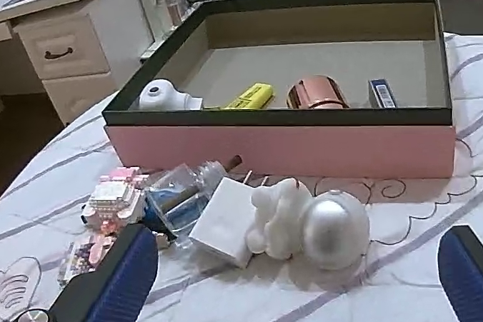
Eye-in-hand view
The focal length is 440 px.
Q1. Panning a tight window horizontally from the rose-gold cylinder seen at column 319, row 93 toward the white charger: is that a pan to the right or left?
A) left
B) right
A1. A) left

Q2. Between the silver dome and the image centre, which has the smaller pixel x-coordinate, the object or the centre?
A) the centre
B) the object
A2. A) the centre

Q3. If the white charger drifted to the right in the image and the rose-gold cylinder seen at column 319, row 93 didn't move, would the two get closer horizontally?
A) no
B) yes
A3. B) yes

